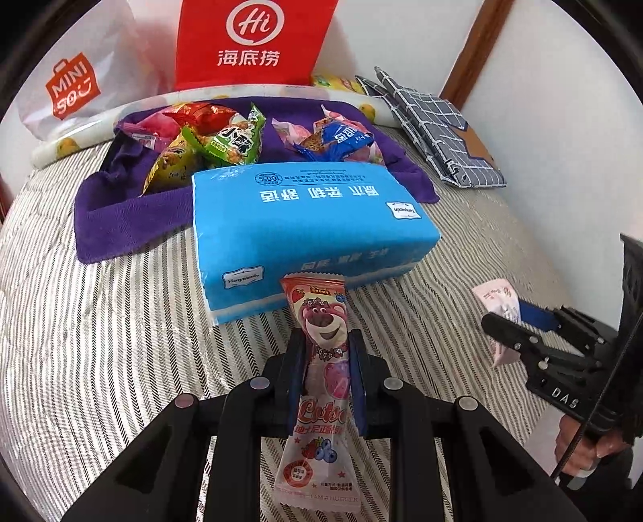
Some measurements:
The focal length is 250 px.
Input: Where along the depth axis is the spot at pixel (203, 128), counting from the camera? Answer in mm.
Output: ~153 mm
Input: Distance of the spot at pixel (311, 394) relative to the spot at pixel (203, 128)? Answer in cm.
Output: ~20 cm
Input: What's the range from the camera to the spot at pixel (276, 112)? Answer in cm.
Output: ~30 cm
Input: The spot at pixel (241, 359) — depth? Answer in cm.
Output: ~13 cm
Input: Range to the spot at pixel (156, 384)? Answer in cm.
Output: ~11 cm
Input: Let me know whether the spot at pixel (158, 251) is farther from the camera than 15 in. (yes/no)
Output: No
